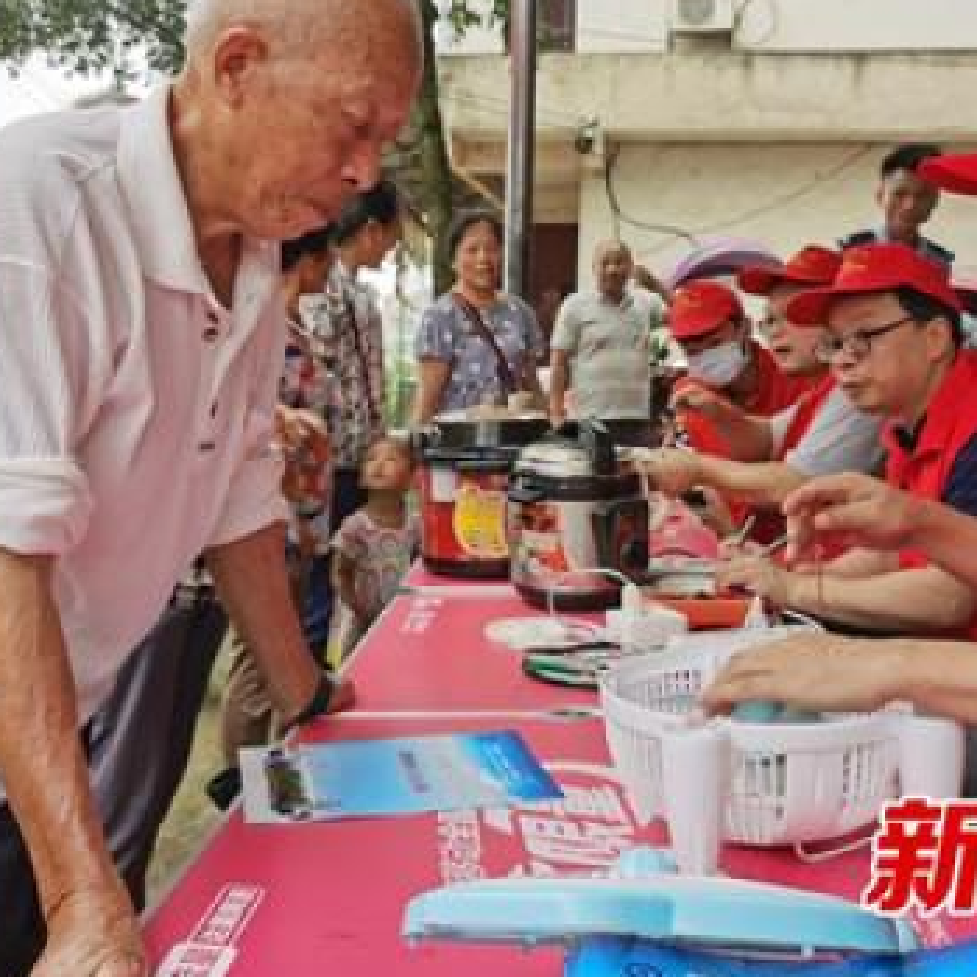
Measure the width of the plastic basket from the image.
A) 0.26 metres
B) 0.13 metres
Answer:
A
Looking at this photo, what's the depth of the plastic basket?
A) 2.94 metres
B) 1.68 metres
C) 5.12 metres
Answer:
B
